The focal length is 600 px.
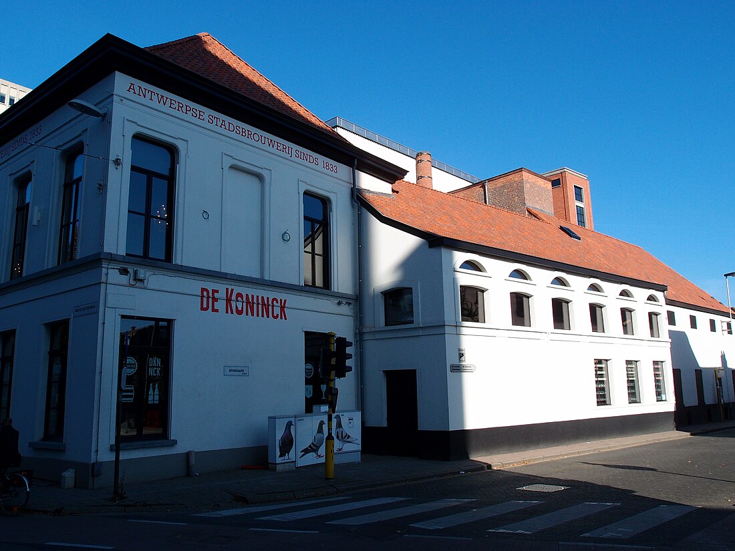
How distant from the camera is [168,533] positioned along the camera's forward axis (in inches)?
331

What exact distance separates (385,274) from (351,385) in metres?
3.70

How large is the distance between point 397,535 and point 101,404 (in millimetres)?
7909

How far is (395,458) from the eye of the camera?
17.5 m

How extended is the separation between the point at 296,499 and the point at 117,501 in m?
3.27

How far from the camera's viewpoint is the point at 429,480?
14242 mm

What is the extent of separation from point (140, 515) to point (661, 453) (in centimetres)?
1540

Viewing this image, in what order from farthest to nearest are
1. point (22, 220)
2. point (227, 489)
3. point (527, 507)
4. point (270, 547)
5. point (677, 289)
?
point (677, 289) > point (22, 220) > point (227, 489) > point (527, 507) > point (270, 547)

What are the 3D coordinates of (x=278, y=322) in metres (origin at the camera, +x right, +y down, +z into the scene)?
(-2.52, 1.32, 17.02)

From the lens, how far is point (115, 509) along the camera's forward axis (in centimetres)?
1064

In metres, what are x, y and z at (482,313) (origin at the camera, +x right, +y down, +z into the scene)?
(3.67, 1.21, 19.14)

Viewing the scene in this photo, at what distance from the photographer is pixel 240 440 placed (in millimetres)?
15445

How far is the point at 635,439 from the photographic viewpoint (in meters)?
23.1

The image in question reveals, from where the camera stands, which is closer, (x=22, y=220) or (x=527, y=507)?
(x=527, y=507)

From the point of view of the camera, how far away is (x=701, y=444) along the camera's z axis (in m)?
21.1

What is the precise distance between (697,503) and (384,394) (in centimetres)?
997

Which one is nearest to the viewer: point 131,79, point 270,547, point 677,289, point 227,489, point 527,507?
point 270,547

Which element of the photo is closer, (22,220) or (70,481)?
(70,481)

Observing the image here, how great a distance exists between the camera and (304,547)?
726 cm

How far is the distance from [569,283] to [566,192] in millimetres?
31072

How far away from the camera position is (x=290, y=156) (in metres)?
18.4

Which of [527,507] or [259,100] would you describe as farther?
[259,100]

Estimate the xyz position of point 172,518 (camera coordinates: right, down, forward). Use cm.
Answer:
(-321, 401, 991)
